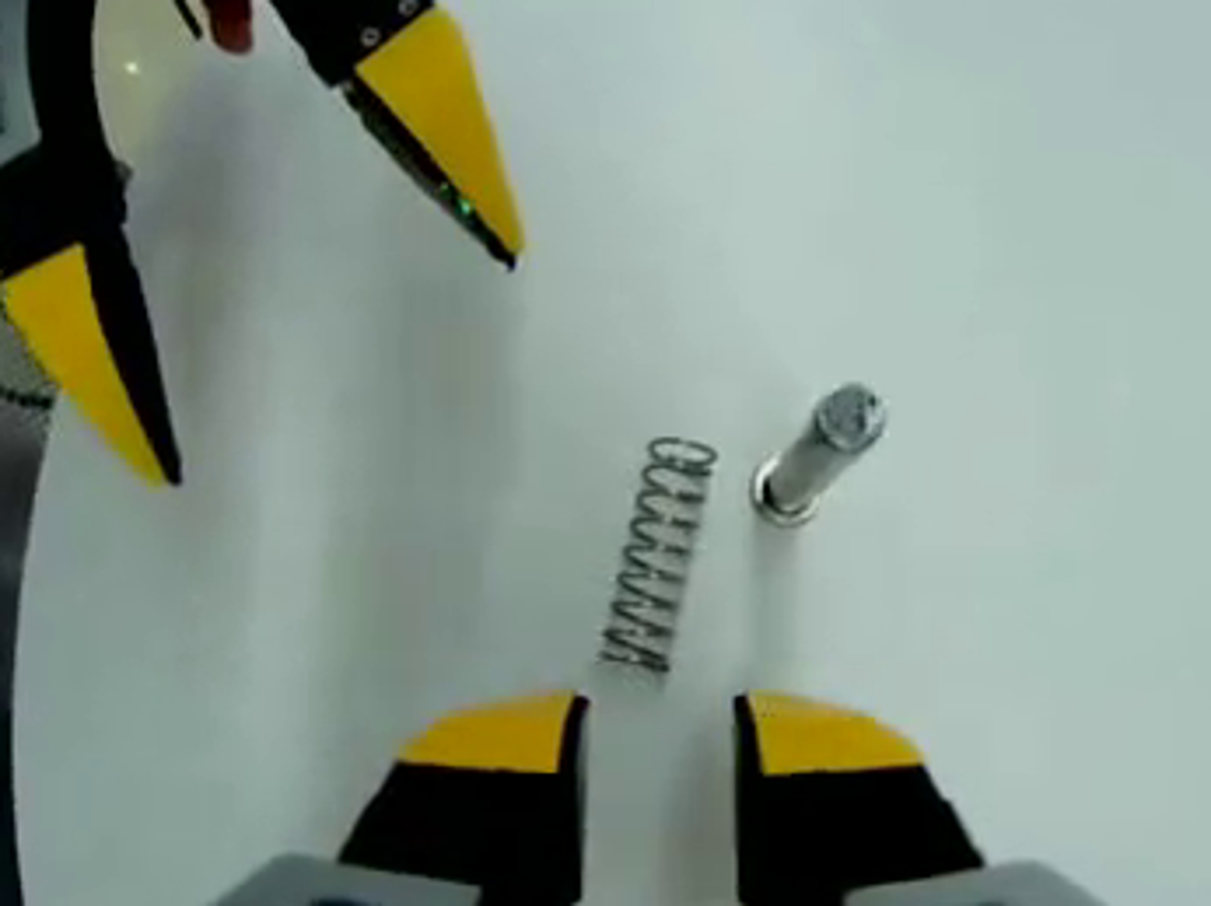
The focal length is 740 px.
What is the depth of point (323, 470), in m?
0.169
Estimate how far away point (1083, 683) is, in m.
0.153
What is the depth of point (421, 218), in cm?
19.9
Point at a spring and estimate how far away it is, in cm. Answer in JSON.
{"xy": [677, 466], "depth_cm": 17.3}
